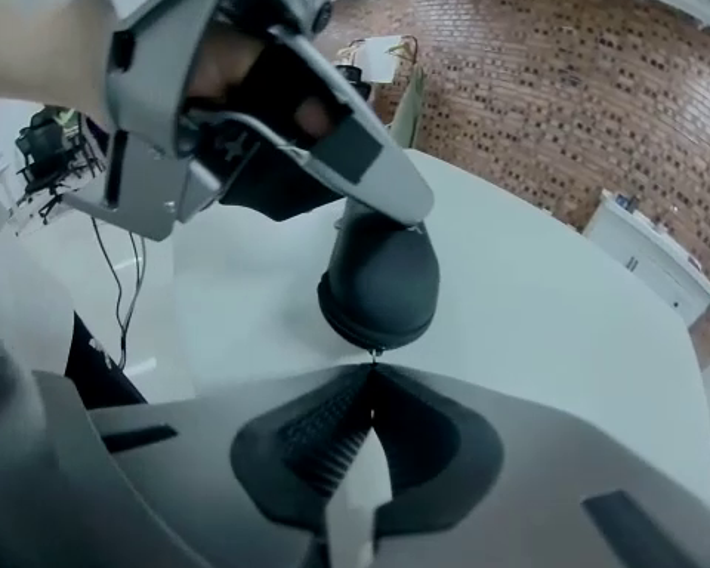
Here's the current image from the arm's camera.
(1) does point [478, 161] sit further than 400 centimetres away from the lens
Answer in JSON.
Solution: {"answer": false}
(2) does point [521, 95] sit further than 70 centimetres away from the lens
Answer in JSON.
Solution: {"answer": true}
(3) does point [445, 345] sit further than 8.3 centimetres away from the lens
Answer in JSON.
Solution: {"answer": true}
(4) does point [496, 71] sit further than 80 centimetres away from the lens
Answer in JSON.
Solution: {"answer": true}
